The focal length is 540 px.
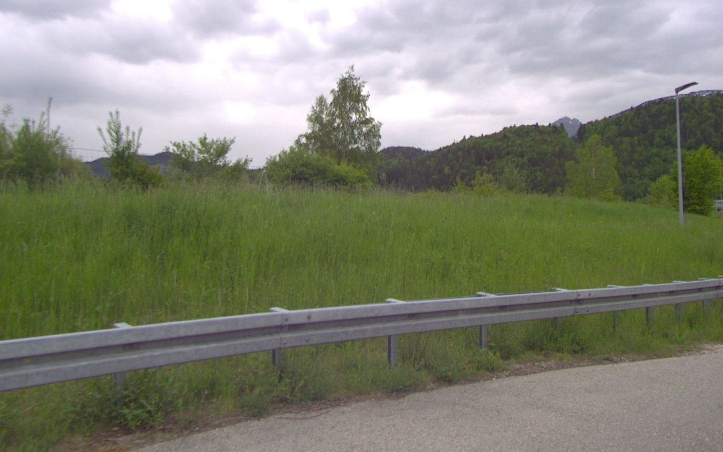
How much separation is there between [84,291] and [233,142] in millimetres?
11442

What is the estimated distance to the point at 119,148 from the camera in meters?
14.2

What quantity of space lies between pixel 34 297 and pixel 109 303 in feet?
2.59

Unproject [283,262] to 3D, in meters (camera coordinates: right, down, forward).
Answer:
(-1.19, 0.54, 8.22)

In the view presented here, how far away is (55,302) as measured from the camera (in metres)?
5.69

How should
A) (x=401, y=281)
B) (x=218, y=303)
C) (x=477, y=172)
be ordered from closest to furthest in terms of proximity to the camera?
1. (x=218, y=303)
2. (x=401, y=281)
3. (x=477, y=172)

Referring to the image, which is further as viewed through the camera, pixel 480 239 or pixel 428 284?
pixel 480 239

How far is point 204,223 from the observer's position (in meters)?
8.57

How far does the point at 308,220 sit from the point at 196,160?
791cm

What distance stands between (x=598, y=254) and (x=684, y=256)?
122 inches

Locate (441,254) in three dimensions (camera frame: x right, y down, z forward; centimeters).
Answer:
(142, 49, 981)

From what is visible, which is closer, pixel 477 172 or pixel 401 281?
pixel 401 281

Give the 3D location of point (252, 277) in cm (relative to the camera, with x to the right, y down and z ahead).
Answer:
(-149, 67, 728)

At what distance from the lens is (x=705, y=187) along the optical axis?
156 feet

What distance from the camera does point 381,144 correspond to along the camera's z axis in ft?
142

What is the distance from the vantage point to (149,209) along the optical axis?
8189 mm

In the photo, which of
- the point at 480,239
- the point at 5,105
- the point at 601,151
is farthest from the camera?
the point at 601,151

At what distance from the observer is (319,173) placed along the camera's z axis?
873 inches

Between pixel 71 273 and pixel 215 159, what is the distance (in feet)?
36.4

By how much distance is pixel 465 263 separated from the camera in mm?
9837

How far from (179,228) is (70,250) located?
1695 millimetres

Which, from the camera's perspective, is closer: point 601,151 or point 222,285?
point 222,285

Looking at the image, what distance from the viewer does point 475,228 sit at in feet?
39.2
